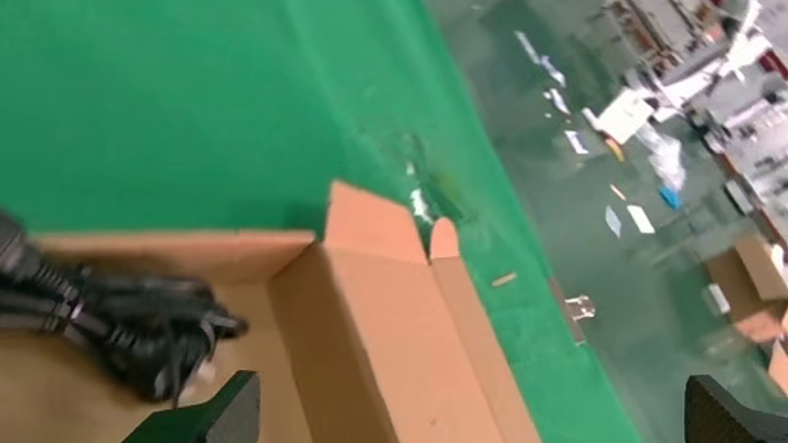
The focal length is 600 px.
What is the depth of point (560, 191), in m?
3.007
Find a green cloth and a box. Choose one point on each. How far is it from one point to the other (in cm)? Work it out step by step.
Green cloth: pixel (182, 52), depth ≈ 43.1 cm
Box: pixel (764, 312), depth ≈ 349.5 cm
Gap in the image plane ≈ 239.2 cm
Depth gap = 349.5 − 43.1 = 306.4 cm
Straight-line distance = √(gap in the image plane² + depth gap²) = √(239.2² + 306.4²) = 388.7 cm
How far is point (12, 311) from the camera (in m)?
0.213
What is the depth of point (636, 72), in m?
5.526
